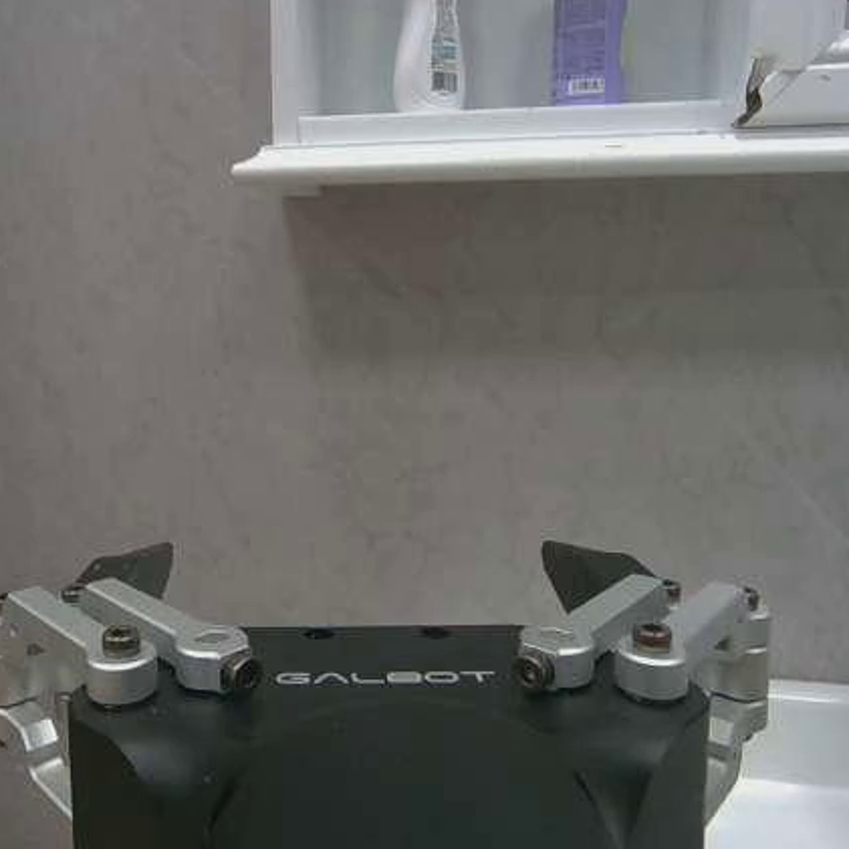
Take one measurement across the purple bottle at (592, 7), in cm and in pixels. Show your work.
Real size ~ 4.1 cm
Endpoints: (554, 6), (625, 8)
Apparent size = sqrt((625 - 554)**2 + (8 - 6)**2) = 71 px
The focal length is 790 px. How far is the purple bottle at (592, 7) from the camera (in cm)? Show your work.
Distance from the camera = focal length * real size / apparent size = 790 * 4.1 / 71 = 45.6 cm
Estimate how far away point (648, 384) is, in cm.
56.5
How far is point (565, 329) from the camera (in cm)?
57.1
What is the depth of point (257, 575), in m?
0.648
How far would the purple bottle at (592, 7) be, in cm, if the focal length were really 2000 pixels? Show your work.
Distance from the camera = focal length * real size / apparent size = 2000 * 4.1 / 71 = 115.5 cm
